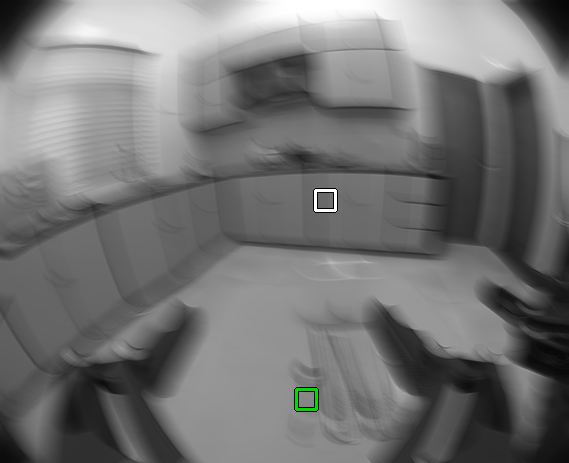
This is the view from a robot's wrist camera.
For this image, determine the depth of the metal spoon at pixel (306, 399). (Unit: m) 0.3 meters or so.
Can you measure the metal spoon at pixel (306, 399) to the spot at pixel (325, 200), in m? Around 1.8 meters, point to point.
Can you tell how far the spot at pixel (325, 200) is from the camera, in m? The depth is 1.9 meters.
